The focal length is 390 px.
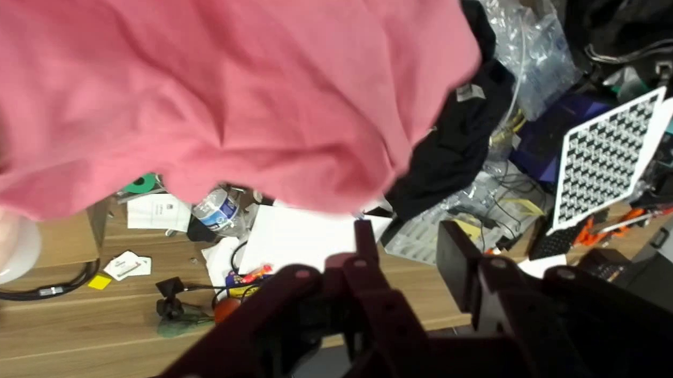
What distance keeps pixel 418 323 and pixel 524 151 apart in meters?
0.79

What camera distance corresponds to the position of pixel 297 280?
0.377ft

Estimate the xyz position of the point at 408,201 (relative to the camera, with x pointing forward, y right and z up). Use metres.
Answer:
(0.727, 0.133, -0.023)

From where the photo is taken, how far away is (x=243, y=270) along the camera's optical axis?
85.9 cm

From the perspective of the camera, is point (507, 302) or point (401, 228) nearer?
point (507, 302)

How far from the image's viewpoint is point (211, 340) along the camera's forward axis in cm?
9.1

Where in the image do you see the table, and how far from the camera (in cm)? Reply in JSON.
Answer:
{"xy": [84, 340], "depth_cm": 85.4}

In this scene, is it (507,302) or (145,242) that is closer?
(507,302)

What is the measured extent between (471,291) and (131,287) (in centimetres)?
82.8

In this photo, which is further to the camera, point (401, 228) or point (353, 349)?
point (401, 228)

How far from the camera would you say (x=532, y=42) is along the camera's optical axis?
0.64 m

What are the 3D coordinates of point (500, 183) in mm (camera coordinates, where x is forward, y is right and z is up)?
(851, 356, 12)

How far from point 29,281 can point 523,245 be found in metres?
1.09

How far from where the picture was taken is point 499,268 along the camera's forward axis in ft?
0.41

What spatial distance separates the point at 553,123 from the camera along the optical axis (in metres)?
0.73

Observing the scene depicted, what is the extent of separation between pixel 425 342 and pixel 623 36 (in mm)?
842

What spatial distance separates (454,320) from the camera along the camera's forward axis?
118.2cm

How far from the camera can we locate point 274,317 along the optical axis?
0.328 feet
